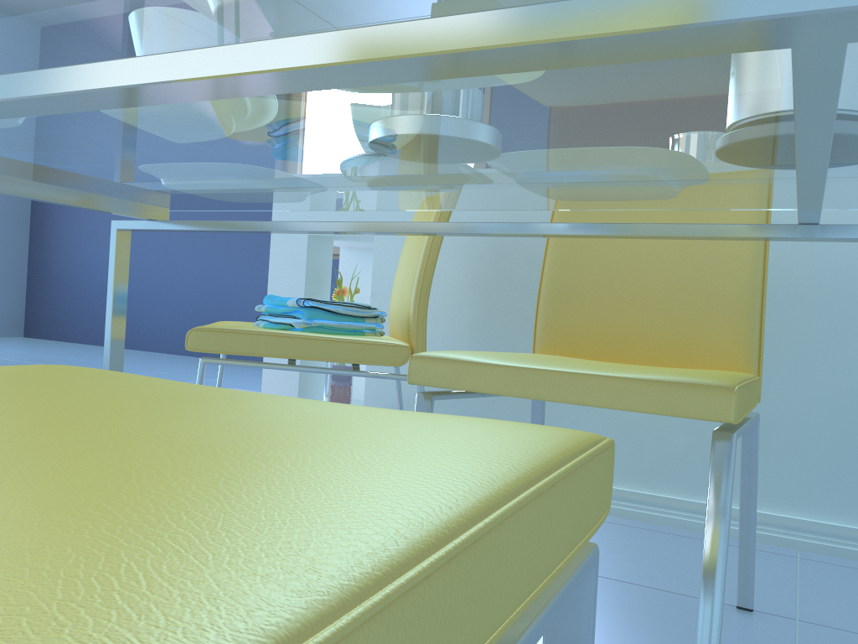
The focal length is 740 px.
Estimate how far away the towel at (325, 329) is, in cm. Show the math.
Opposite edges: (253, 324), (382, 335)
Actual size ≈ 25.6 cm
Size in the image = √((382 - 253)² + (335 - 324)²) = 129 px
Distance = focal length · actual size / size in the image = 740 · 25.6 / 129 = 146.9 cm
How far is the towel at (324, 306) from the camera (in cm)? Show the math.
Opposite edges: (263, 298), (385, 313)
Actual size ≈ 24.2 cm
Size in the image = √((385 - 263)² + (313 - 298)²) = 123 px
Distance = focal length · actual size / size in the image = 740 · 24.2 / 123 = 145.6 cm
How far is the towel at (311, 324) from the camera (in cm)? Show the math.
Opposite edges: (256, 321), (382, 331)
Actual size ≈ 25.0 cm
Size in the image = √((382 - 256)² + (331 - 321)²) = 126 px
Distance = focal length · actual size / size in the image = 740 · 25.0 / 126 = 146.8 cm
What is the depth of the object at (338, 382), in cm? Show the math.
Opposite edges: (340, 277), (333, 402)
Actual size ≈ 39.6 cm
Size in the image = √((340 - 333)² + (402 - 277)²) = 125 px
Distance = focal length · actual size / size in the image = 740 · 39.6 / 125 = 234.4 cm
